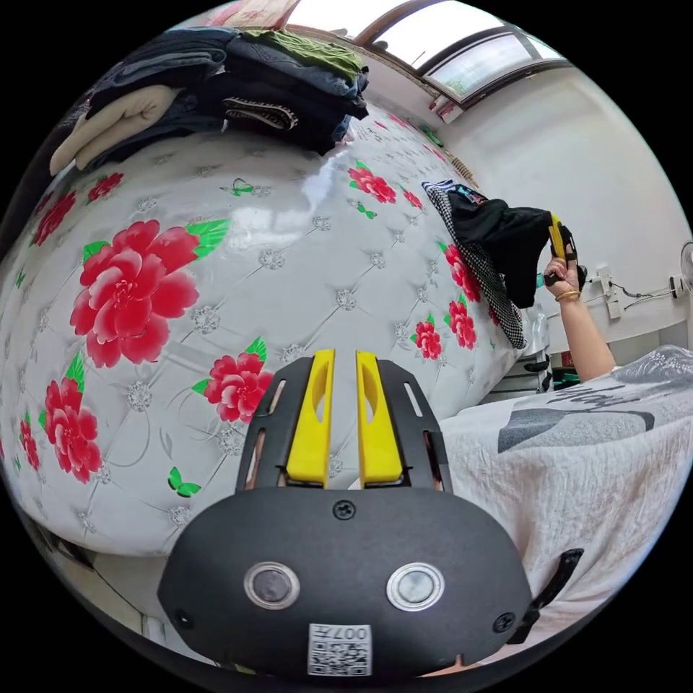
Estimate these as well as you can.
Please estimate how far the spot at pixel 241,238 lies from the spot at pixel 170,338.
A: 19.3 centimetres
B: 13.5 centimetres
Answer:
A
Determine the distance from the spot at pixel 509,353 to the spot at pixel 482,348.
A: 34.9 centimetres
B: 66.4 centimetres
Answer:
A
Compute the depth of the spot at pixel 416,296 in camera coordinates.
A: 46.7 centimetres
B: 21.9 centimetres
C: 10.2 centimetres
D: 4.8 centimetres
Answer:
A
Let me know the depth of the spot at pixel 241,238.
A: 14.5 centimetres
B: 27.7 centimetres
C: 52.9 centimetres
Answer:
B
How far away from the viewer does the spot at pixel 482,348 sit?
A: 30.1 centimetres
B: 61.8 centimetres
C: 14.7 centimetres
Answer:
B
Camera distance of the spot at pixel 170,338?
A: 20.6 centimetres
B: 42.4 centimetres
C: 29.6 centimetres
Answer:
A
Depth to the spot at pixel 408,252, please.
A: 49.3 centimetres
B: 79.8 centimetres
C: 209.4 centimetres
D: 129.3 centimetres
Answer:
A
